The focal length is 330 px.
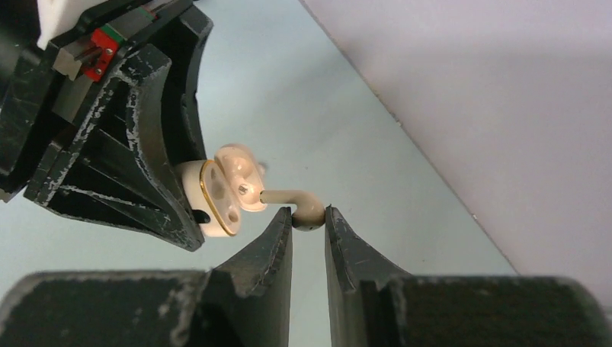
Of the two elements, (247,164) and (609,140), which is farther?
(609,140)

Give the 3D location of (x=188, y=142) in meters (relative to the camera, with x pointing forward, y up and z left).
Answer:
(0.181, 0.017, 0.064)

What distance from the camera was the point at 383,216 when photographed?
59.4 centimetres

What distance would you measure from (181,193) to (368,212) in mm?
452

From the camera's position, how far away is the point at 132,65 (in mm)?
107

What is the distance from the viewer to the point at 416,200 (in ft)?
2.12

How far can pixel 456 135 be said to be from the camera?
25.30 inches

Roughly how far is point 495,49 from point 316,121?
0.31 meters

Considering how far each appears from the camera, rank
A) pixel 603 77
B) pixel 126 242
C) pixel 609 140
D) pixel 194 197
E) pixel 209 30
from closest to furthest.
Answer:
pixel 209 30 < pixel 194 197 < pixel 126 242 < pixel 603 77 < pixel 609 140

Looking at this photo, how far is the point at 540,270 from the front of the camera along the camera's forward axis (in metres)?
0.69

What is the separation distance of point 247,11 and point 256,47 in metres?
0.08

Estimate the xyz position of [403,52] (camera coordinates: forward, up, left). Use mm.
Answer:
(616, 229, -184)

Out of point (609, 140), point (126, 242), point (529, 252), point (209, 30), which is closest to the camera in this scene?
point (209, 30)

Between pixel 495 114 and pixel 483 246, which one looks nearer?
pixel 495 114

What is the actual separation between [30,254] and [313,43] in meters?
0.56

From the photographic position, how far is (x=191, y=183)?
0.561 feet

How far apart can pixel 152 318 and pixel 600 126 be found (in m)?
0.66

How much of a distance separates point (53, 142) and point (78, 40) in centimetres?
4.6

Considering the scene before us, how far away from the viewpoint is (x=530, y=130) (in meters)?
0.55

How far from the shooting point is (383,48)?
63.5 centimetres

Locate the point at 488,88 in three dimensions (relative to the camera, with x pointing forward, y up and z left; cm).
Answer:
(55.9, 14.6, -31.5)

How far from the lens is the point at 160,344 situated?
0.03 metres
